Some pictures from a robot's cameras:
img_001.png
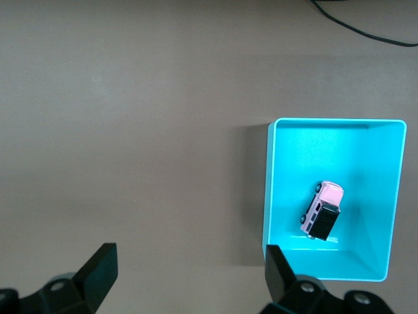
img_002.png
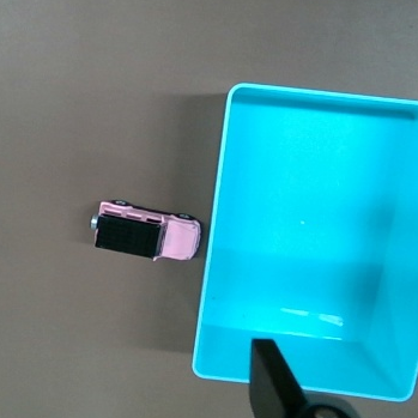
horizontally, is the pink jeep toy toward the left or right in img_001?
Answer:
right
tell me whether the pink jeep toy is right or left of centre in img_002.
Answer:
left
